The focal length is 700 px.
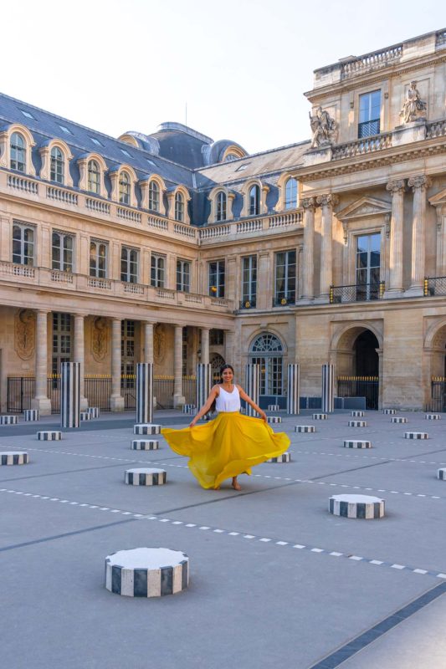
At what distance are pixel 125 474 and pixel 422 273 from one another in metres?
27.2

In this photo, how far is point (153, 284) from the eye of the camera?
40.9 metres

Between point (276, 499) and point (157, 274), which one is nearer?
point (276, 499)

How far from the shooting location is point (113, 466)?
1255 centimetres

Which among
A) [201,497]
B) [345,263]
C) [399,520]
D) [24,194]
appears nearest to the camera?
[399,520]

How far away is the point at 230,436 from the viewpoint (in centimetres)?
938

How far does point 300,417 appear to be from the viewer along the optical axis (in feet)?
93.6

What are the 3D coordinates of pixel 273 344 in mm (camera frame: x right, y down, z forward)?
(3013, 628, 42156)

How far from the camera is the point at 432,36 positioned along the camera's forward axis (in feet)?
117

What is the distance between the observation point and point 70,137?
3862cm

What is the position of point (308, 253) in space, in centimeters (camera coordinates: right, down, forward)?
(475, -450, 3912)

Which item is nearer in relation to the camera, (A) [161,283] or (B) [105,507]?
(B) [105,507]

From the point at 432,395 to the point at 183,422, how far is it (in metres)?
15.8

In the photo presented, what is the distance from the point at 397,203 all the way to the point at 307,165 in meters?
5.91

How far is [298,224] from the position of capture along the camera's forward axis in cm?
4053

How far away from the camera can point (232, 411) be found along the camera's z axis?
963cm

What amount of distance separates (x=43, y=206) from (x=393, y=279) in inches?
693

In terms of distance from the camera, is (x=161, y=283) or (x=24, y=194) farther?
(x=161, y=283)

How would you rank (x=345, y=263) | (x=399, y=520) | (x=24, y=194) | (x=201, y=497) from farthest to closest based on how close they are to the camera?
(x=345, y=263) → (x=24, y=194) → (x=201, y=497) → (x=399, y=520)

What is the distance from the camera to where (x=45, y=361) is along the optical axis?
1223 inches

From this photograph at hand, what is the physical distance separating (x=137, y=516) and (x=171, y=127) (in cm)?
5241

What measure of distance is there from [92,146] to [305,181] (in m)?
12.2

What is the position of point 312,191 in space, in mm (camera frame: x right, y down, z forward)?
(4998, -7965, 39219)
